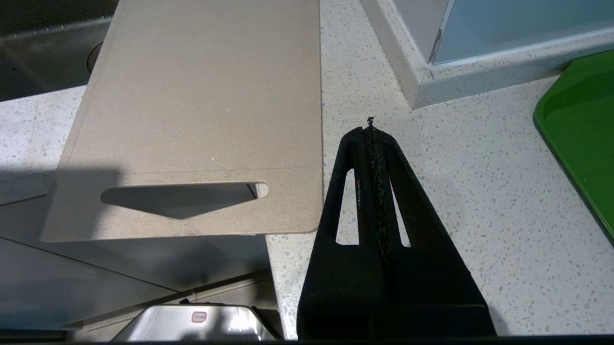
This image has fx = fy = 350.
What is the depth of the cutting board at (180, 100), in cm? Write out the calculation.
Actual size: about 25.5 cm
Edge pixels: (82, 103), (320, 97)
Size in pixels = sqrt((320 - 82)^2 + (103 - 97)^2) = 238 px
Distance from the camera = focal length * actual size / size in pixels = 350 * 25.5 / 238 = 37.5 cm
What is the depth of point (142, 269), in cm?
72.5
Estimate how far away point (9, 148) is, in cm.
34.7
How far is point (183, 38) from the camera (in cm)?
41.1
